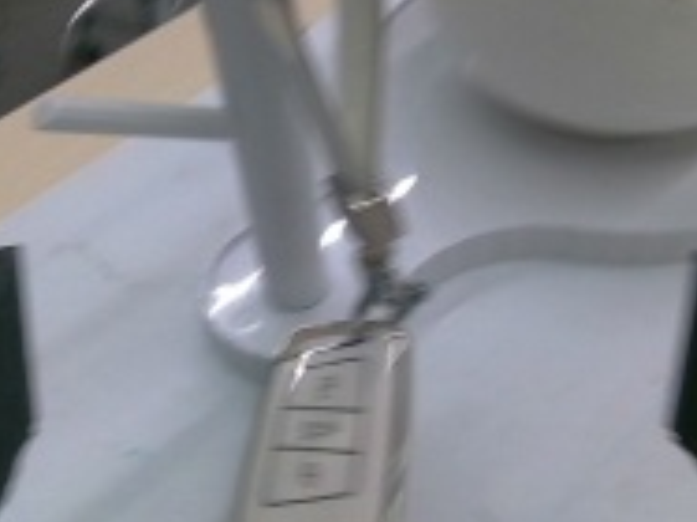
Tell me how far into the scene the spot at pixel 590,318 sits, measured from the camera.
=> ~9.9 inches
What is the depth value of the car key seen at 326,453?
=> ~8.2 inches
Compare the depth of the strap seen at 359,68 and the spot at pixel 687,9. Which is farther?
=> the spot at pixel 687,9
